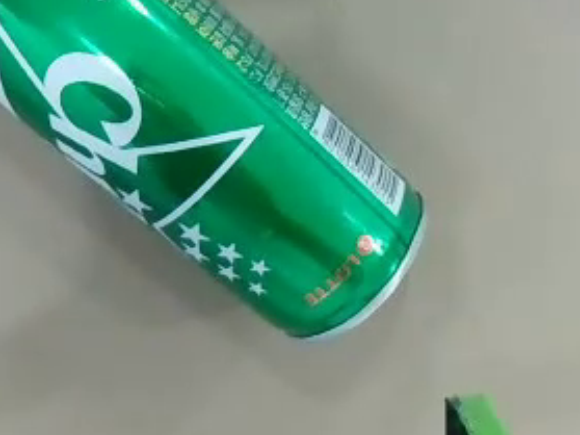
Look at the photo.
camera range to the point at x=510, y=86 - 24.1 cm.
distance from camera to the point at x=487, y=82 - 23.9 cm.
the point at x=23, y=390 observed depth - 23.3 cm.
